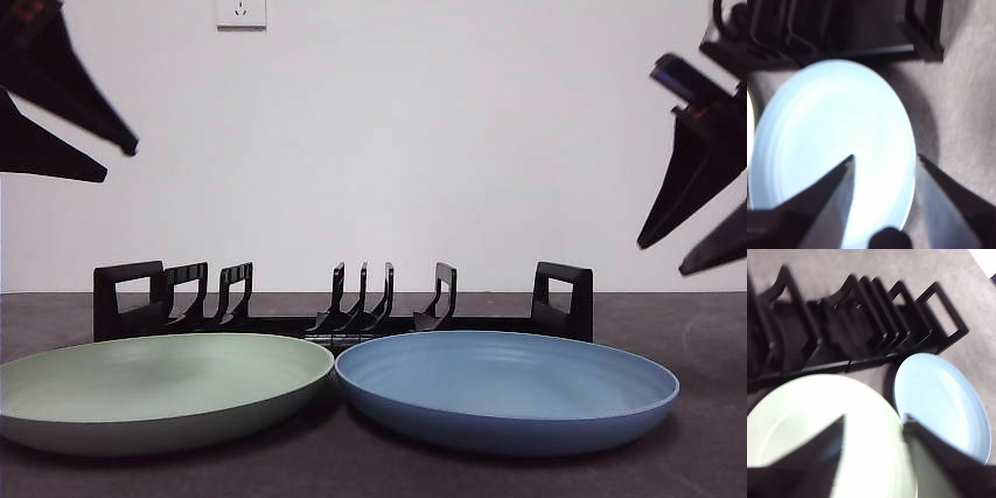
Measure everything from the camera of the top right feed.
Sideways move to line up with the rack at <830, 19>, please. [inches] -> 2.4in left
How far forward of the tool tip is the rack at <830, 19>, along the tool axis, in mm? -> 190mm
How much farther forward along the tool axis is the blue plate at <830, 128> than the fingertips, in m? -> 0.150m
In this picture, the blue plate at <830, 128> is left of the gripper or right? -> Left
